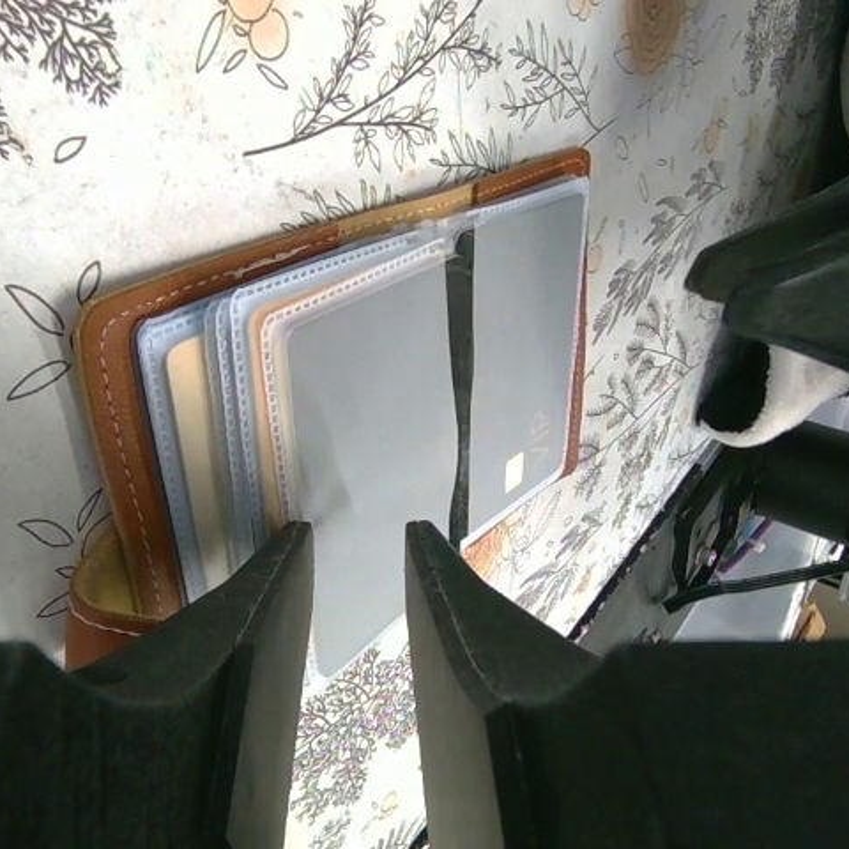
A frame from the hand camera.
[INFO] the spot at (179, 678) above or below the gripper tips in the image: below
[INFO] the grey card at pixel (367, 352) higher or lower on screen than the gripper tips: higher
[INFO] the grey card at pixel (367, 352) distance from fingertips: 38 millimeters
